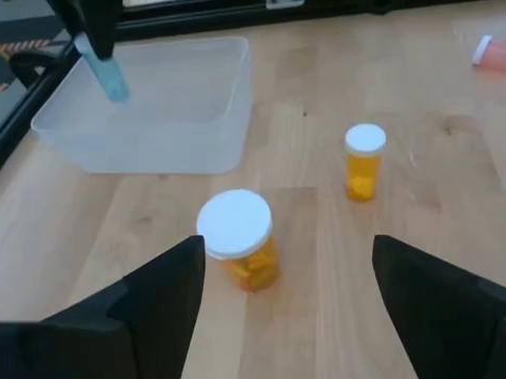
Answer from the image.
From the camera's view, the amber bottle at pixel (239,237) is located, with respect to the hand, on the left.
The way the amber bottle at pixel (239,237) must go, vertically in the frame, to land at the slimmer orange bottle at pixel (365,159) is up.
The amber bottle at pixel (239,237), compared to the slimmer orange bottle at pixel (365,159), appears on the left side in the image.
